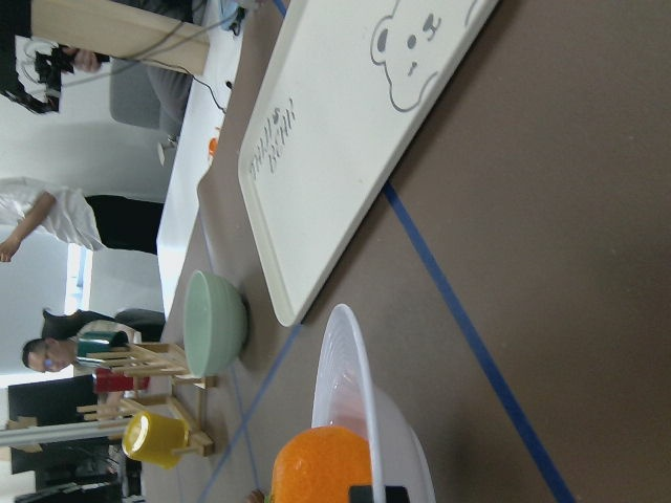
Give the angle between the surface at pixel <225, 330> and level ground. approximately 69°
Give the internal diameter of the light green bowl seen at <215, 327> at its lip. approximately 12.7 centimeters
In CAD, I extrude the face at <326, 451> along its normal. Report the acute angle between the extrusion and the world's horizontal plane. approximately 19°
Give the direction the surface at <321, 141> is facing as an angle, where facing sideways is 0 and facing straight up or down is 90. approximately 90°
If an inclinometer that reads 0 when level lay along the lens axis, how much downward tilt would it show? approximately 30°
